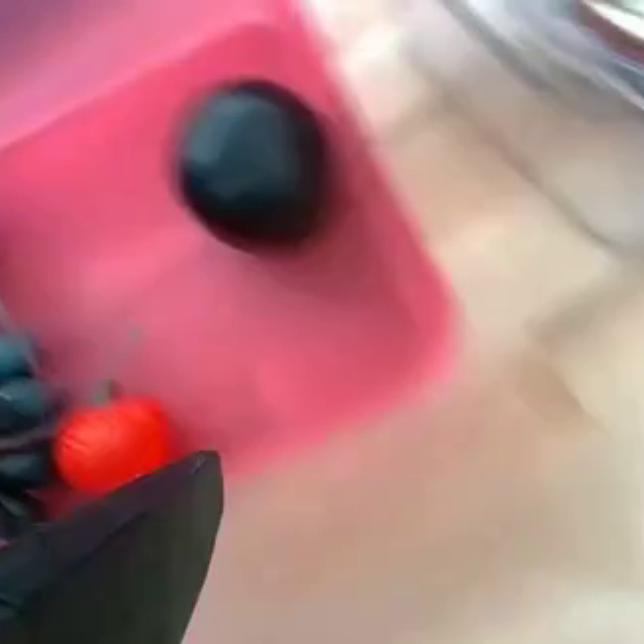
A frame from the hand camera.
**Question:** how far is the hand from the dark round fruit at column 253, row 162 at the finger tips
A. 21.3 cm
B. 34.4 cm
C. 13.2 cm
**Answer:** C.

